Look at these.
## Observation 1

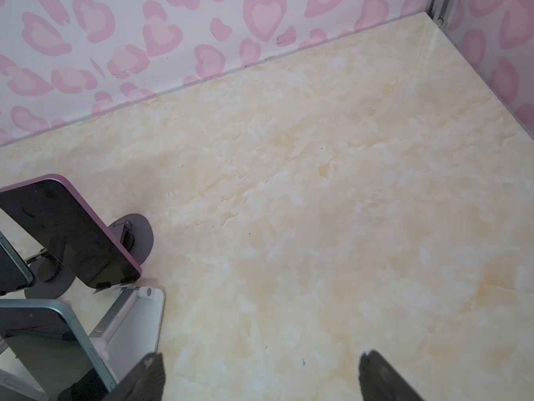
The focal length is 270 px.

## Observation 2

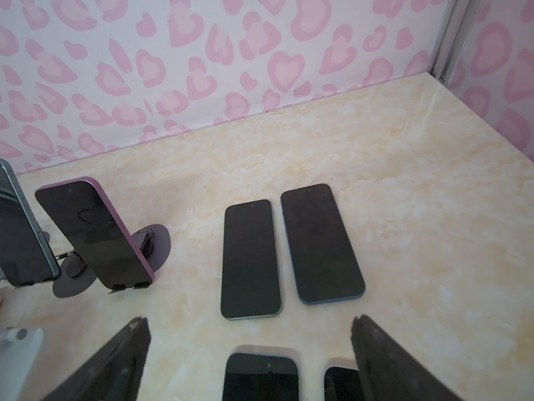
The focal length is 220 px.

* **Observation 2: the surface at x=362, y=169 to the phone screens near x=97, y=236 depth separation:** 109mm.
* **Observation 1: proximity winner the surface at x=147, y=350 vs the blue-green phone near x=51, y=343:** The blue-green phone near x=51, y=343.
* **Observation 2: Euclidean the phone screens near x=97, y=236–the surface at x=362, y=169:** 356mm.
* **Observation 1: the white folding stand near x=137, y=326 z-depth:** 300mm.
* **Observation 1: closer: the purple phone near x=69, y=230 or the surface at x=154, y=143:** The purple phone near x=69, y=230.
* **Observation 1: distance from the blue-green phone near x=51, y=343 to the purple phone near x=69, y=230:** 107mm.
